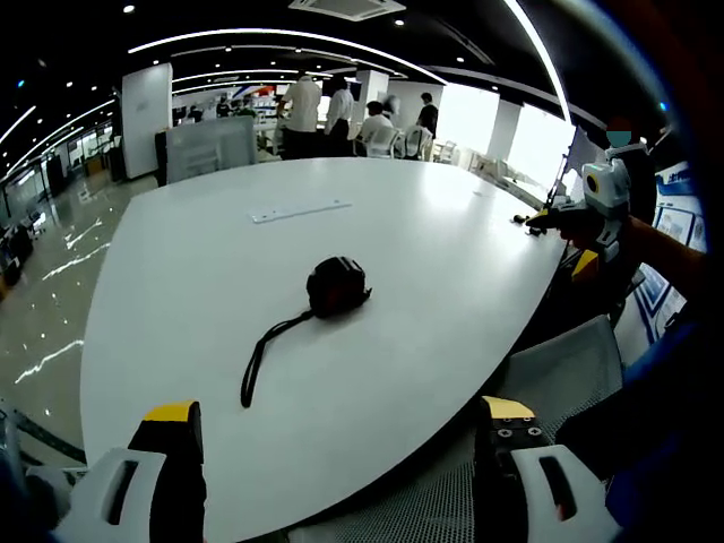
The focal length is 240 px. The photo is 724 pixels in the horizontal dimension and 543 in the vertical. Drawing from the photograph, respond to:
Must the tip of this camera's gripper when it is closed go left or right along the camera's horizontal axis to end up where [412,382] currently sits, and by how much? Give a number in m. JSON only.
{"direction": "right", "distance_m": 0.081}

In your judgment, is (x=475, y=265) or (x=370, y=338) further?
(x=475, y=265)

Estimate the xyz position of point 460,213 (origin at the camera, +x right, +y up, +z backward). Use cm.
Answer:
(39.1, 25.1, -74.1)

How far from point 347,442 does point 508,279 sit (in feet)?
1.647

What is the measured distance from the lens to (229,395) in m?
0.248

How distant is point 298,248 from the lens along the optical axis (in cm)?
47.7

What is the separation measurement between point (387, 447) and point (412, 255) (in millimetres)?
384

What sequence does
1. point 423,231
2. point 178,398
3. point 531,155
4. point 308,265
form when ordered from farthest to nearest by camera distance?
point 531,155 → point 423,231 → point 308,265 → point 178,398

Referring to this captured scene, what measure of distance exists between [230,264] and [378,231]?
13.47 inches

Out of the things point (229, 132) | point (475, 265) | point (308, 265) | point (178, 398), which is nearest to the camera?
point (178, 398)

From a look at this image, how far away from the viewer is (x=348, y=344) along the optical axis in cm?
32.7

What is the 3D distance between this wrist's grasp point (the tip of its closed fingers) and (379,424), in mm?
171

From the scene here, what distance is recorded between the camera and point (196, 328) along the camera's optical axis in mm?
309

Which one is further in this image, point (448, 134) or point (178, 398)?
point (448, 134)

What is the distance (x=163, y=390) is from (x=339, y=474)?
0.247 metres

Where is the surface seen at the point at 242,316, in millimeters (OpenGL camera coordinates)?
(-160, -46, -339)

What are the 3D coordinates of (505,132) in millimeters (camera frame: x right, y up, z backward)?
(2998, 2916, -3151)

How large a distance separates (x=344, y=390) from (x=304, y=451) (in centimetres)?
9.2

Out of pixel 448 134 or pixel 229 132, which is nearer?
pixel 229 132

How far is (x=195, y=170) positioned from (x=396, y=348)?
1.144 metres

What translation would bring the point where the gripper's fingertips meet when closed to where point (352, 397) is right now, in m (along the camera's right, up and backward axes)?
(0.002, -0.077, -0.155)

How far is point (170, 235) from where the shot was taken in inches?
18.79

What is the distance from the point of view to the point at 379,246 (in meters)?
0.515

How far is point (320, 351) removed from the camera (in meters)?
0.315

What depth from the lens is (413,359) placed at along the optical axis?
1.040ft

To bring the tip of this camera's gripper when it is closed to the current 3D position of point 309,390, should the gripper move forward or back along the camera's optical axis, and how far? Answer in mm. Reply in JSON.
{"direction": "forward", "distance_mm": 156}

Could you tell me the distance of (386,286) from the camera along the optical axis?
0.420m
